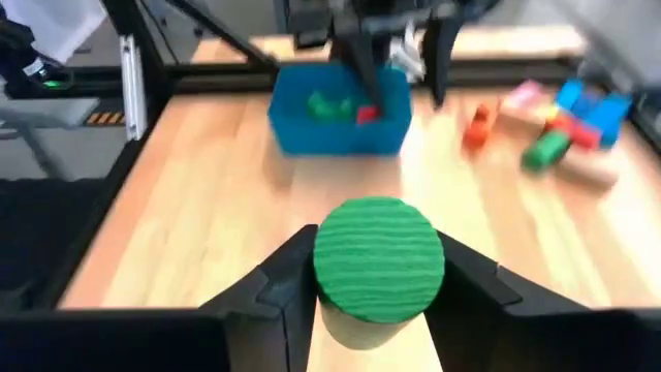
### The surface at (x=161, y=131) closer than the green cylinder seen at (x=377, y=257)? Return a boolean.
false

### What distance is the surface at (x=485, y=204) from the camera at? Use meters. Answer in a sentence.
The depth of the surface at (x=485, y=204) is 0.406 meters.

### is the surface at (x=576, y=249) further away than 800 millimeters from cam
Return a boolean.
false

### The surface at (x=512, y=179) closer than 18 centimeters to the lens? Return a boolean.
false

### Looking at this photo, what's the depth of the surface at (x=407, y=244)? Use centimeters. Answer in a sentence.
The range from the camera to the surface at (x=407, y=244) is 7.7 centimeters.

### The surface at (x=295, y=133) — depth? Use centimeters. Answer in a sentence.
The surface at (x=295, y=133) lies at roughly 43.3 centimeters from the camera.

